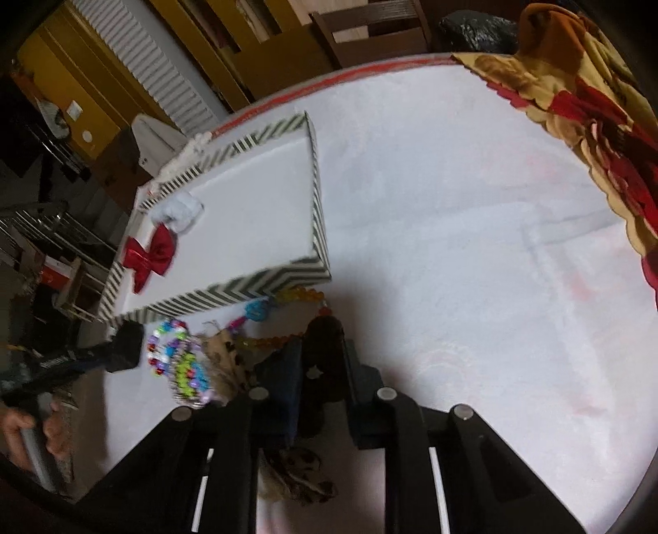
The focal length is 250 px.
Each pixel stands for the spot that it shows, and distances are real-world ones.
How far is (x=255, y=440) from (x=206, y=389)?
133 millimetres

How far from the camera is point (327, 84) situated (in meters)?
0.381

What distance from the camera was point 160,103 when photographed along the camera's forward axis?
739mm

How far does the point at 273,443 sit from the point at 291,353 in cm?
4.6

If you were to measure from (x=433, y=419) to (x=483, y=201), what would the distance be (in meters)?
0.176

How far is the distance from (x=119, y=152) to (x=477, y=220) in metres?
1.225

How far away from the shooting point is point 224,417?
0.203 feet

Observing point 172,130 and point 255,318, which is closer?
point 255,318

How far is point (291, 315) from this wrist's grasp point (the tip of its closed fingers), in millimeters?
58

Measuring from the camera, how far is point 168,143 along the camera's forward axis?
78.3 cm

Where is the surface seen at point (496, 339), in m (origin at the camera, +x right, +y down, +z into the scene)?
(0.109, 0.036, 0.123)

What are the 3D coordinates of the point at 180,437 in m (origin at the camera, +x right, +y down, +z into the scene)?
(-0.038, 0.044, 0.053)

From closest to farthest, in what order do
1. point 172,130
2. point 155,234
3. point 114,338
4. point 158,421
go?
1. point 158,421
2. point 114,338
3. point 155,234
4. point 172,130

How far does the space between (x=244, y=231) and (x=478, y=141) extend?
0.265 metres

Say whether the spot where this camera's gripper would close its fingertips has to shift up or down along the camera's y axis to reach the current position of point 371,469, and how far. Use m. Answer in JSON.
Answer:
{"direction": "down", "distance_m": 0.075}

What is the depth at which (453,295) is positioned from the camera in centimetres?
14.6

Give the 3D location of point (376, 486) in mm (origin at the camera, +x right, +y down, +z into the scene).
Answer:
(35, 123, 110)

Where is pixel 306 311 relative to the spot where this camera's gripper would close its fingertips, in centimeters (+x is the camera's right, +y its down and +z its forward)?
(-0.9, -1.5, 5.1)

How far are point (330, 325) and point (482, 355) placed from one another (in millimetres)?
95

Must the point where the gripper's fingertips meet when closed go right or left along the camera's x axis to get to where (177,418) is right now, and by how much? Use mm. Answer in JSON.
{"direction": "left", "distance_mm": 44}

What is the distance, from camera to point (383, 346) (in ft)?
0.491

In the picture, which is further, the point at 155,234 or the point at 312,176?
the point at 155,234

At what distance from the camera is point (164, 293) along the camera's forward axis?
0.849 ft

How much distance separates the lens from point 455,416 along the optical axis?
0.060 metres

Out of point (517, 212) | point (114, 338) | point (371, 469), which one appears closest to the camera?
point (371, 469)

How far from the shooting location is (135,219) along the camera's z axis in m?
0.337

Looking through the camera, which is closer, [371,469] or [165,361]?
[371,469]
